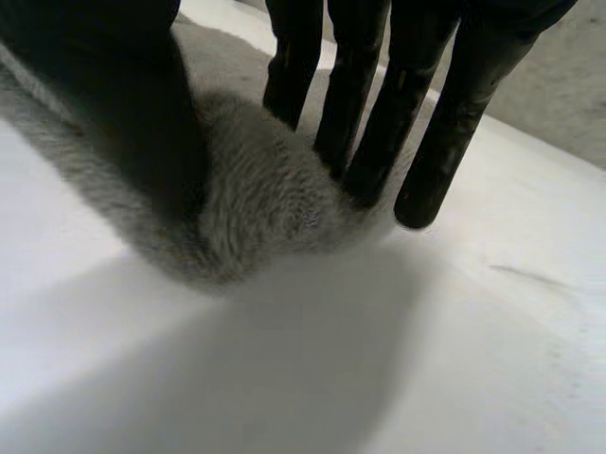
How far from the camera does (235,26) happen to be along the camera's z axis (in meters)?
0.557

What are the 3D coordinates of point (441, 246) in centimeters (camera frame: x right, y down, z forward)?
(7.1, 1.1, 18.6)

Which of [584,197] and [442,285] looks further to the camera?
[584,197]

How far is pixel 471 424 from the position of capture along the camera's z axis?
0.116 m

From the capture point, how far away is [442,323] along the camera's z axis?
0.143 metres

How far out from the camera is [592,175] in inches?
18.69

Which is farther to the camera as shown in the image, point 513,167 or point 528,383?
point 513,167

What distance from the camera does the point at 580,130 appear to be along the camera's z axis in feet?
1.836

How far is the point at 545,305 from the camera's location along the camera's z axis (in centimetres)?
17.0

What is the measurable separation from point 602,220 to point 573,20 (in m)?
0.396

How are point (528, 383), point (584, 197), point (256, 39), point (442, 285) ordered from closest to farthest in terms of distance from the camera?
point (528, 383) → point (442, 285) → point (584, 197) → point (256, 39)

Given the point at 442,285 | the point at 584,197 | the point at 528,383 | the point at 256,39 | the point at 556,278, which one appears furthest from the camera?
the point at 256,39

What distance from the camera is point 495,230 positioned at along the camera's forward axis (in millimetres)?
221

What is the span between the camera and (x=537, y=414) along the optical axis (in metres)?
0.123

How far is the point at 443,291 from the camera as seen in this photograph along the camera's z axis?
6.19 inches

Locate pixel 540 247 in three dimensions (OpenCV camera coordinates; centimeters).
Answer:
(14.3, 1.4, 22.1)

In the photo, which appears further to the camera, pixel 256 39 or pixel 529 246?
pixel 256 39

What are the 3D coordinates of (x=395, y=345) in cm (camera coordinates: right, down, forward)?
(3.4, 4.3, 13.2)

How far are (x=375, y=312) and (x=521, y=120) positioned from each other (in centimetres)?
60.7

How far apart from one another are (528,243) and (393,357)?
5.66 inches

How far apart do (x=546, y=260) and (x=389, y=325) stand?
0.426 ft

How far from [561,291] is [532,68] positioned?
1.750ft

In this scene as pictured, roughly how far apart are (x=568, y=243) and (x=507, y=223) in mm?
46
